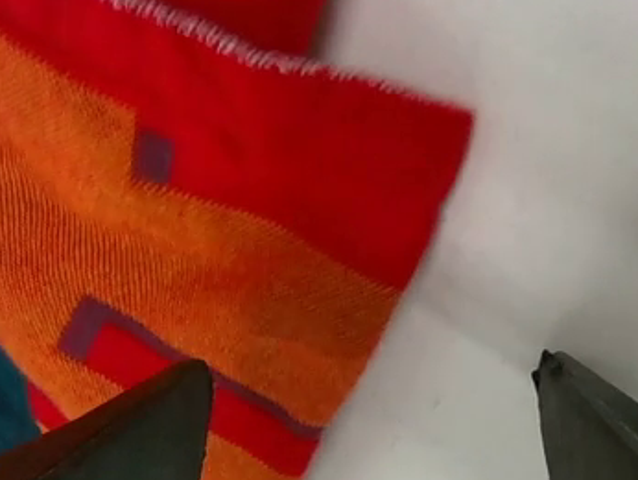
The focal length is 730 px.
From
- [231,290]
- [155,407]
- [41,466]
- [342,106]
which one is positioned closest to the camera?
[41,466]

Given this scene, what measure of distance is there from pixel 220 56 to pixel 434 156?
0.045 m

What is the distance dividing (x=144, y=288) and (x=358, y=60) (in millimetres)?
71

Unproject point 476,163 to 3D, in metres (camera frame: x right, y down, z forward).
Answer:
(0.032, -0.015, 0.144)

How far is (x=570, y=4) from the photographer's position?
0.419ft

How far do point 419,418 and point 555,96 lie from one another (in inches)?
3.06

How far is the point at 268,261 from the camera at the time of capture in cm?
15.9

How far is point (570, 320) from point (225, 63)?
8.2 centimetres

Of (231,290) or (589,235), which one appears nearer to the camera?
(589,235)

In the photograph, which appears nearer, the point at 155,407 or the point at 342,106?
the point at 155,407

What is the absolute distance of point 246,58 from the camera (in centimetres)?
13.9

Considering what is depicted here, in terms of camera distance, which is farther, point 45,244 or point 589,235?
point 45,244

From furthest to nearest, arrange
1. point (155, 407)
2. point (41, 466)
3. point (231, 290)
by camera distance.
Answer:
point (231, 290)
point (155, 407)
point (41, 466)

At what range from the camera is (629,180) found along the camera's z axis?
12.6cm

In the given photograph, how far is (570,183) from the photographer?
0.133m

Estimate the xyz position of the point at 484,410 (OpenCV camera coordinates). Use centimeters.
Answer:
(3.6, 3.7, 15.3)

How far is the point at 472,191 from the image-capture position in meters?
0.146

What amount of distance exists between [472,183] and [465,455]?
0.061 m

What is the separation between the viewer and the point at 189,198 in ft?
0.516

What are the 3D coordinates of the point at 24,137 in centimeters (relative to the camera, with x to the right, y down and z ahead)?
(-6.3, -2.2, 16.6)

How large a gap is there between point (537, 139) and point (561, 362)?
4.2 centimetres

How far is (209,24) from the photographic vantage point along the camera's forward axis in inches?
5.56

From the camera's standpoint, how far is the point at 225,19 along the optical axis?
0.472ft
